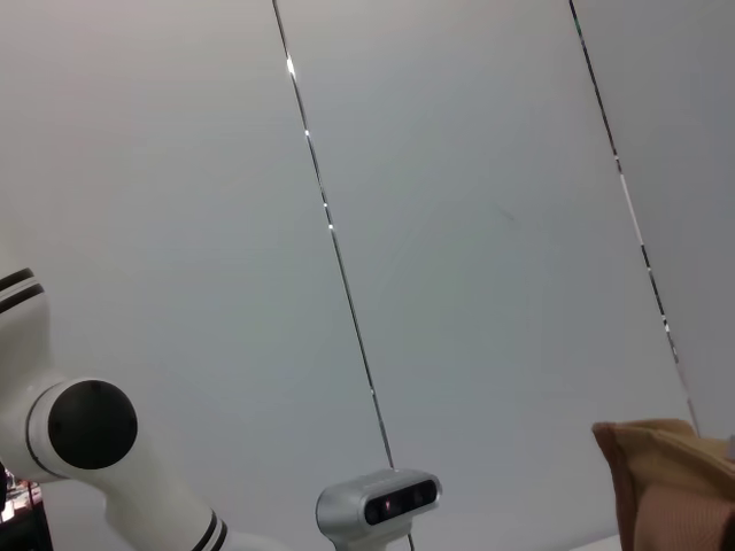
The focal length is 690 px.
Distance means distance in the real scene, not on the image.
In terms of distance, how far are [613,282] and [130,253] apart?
1.982 feet

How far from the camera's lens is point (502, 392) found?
0.876m

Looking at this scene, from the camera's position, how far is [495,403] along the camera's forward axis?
2.867 feet

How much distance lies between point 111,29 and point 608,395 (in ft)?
2.508

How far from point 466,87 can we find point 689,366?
1.484ft

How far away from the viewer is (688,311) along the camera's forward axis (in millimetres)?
859

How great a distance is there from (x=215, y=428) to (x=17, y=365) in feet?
1.327

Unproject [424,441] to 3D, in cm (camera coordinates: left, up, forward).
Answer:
(-6.0, -20.2, 85.8)

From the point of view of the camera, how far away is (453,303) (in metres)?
0.877

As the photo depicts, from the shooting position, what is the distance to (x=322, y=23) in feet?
2.907

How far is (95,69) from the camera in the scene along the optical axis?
843mm

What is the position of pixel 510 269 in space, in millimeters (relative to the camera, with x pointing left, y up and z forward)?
(-173, 10, 890)

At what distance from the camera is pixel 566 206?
35.56 inches

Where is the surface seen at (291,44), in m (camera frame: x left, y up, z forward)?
(0.106, 0.293, 0.878)

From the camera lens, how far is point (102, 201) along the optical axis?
83.1 cm

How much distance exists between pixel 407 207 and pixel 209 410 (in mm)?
345

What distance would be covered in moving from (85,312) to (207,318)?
5.39 inches

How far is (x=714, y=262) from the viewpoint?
0.795m
